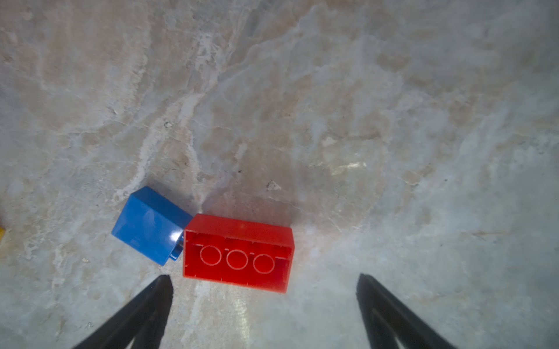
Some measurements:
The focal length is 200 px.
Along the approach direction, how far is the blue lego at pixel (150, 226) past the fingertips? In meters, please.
That'd be 0.036 meters.
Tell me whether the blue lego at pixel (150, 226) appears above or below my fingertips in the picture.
In the picture, the blue lego at pixel (150, 226) is above the fingertips.
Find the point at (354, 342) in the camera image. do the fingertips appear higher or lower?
In the camera image, the fingertips appear higher than the point at (354, 342).
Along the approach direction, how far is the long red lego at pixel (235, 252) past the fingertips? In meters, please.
That'd be 0.028 meters.
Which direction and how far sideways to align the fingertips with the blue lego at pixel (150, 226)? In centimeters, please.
It's 7.1 centimeters left.
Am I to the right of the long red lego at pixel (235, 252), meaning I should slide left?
yep
